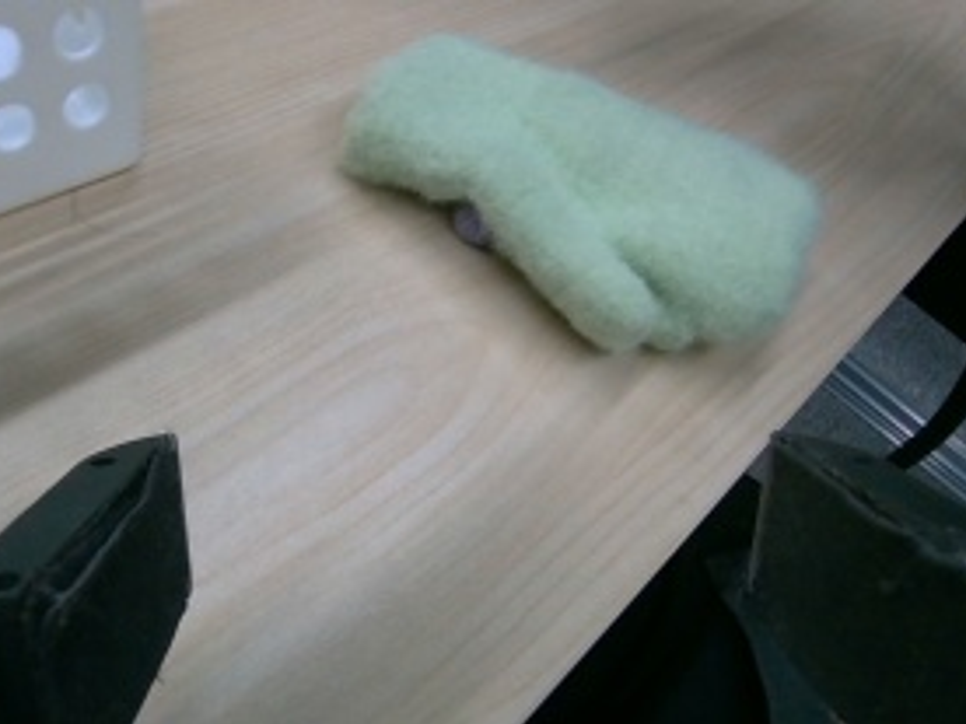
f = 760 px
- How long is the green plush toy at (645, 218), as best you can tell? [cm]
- About 11 cm
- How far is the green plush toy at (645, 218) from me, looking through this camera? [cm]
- About 17 cm
